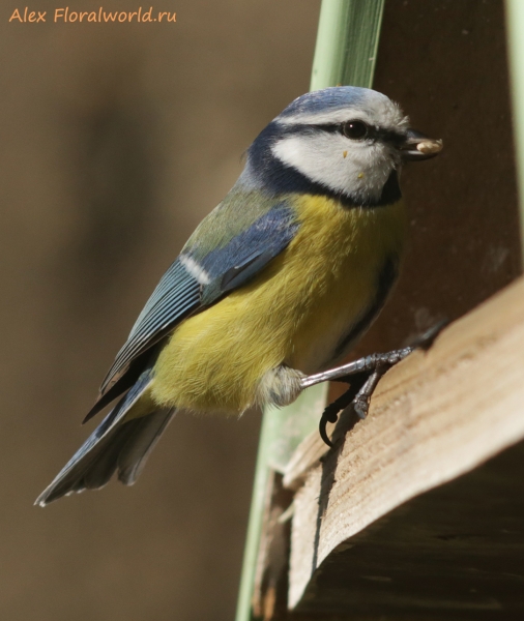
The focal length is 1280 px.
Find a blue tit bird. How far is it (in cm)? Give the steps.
Location: (263, 278)
Edges: (42, 505), (403, 114)
Size in the image = √((403 − 42)² + (505 − 114)²) = 532 px
Physical size ≈ 10.6 cm
Depth = focal length × physical size / size in the image = 1280 × 10.6 / 532 = 25.5 cm
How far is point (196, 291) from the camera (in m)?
0.261
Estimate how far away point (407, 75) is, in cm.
27.2
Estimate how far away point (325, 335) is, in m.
0.247
